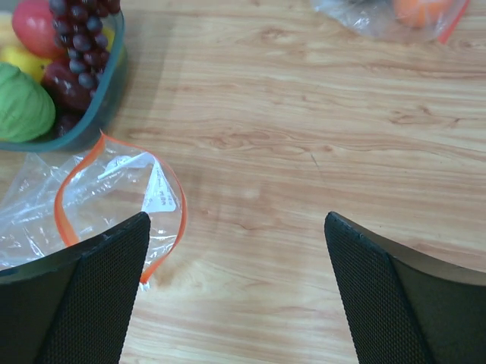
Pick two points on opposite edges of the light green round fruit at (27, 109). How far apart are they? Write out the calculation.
True size ≈ 7.8 cm
Edge pixels: (27, 75), (27, 140)
Apparent size = 140 - 75 = 65 px
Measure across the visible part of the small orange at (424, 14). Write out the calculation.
True size ≈ 6.6 cm
Edge pixels: (395, 14), (446, 14)
Apparent size = 446 - 395 = 51 px
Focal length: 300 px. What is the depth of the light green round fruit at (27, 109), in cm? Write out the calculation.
Distance from the camera = focal length * true size / apparent size = 300 * 7.8 / 65 = 36.0 cm
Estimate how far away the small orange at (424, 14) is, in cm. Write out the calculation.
Distance from the camera = focal length * true size / apparent size = 300 * 6.6 / 51 = 38.8 cm
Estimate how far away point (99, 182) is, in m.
0.337
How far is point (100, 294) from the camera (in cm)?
9.7
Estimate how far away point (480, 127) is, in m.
0.376
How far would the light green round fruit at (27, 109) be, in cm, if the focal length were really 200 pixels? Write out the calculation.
Distance from the camera = focal length * true size / apparent size = 200 * 7.8 / 65 = 24.0 cm
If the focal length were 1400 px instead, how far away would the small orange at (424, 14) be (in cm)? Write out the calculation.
Distance from the camera = focal length * true size / apparent size = 1400 * 6.6 / 51 = 181.2 cm
